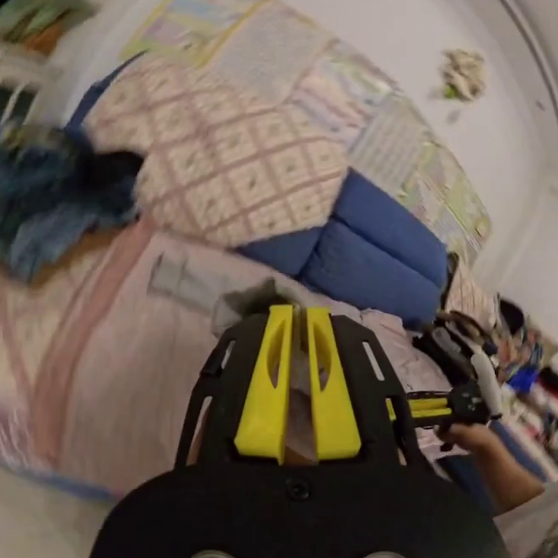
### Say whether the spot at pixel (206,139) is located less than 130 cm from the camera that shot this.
yes

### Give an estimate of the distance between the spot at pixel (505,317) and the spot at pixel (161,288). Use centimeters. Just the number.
397.2

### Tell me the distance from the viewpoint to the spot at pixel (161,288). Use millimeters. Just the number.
704

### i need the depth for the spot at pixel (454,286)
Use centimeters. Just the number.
187.7

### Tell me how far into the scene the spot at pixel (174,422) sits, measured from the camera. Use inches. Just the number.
15.0

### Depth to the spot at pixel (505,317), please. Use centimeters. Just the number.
236.5

